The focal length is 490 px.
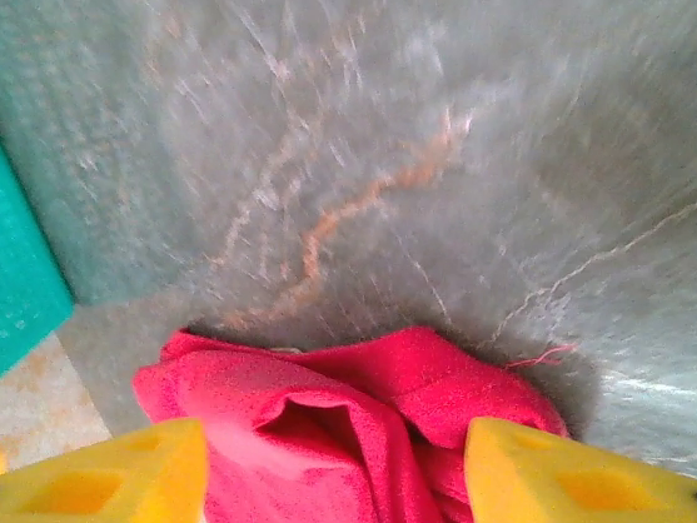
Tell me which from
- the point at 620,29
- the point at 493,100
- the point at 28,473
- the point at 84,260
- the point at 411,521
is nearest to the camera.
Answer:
the point at 28,473

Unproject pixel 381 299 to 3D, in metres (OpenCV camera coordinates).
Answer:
(0.011, 0.013, 0.163)

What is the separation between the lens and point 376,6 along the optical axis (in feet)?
0.389

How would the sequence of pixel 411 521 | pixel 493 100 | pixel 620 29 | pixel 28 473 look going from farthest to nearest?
pixel 411 521
pixel 493 100
pixel 620 29
pixel 28 473

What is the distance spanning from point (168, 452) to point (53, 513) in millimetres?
18

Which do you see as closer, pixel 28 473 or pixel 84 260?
pixel 28 473

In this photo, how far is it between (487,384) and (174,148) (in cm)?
15.4

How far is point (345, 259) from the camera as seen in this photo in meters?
0.166

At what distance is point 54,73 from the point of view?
9.64 inches

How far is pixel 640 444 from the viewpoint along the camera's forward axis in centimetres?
12.6

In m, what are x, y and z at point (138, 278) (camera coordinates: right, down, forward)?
(-0.127, 0.010, 0.292)

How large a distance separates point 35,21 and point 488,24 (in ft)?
0.770

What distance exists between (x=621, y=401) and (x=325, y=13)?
125 millimetres

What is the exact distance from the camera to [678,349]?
109mm

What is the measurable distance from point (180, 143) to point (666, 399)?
18.5 cm

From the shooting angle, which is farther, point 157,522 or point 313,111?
point 313,111

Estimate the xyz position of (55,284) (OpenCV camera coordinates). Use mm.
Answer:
(-235, 19, 384)

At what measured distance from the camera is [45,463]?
0.234ft

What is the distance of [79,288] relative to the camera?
1.250 ft

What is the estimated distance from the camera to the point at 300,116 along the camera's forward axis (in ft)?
0.492

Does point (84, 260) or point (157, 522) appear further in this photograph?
point (84, 260)

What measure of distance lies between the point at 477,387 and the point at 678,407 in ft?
0.152

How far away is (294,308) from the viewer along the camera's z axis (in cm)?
19.8
